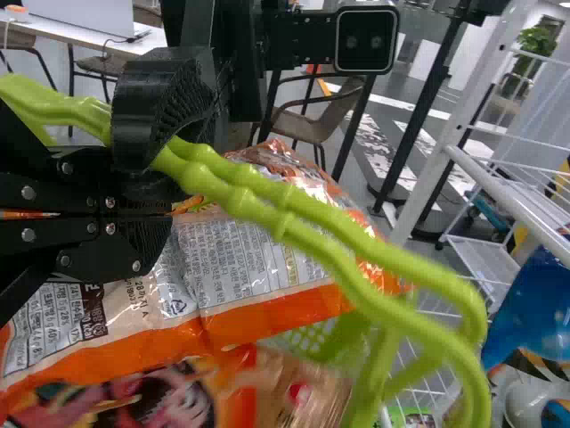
Operator: Camera distance of the point at (x=468, y=257)?
Robot: ~191.1 centimeters
Operator: closest to cam between the point at (x=521, y=397) and the point at (x=78, y=197)?
Robot: the point at (x=78, y=197)
Operator: Is it the point at (x=427, y=253) or the point at (x=548, y=407) that's farther from the camera?
Robot: the point at (x=427, y=253)
Operator: The point at (x=548, y=407) to the point at (x=427, y=253), how far?
Robot: ~176.5 centimeters
Operator: From this vantage point, how far off is the point at (x=525, y=320)?
Robot: ~35.5 centimeters
Operator: Quick check: how far is the point at (x=525, y=320) from the point at (x=468, y=257)?
Robot: ~172.8 centimeters
Operator: distance from camera to the point at (x=544, y=406)?
Robot: ~31.3 centimeters
Operator: Could you tell me how far apart the point at (x=78, y=197) and the point at (x=521, y=397) really are?
Robot: ~40.3 centimeters
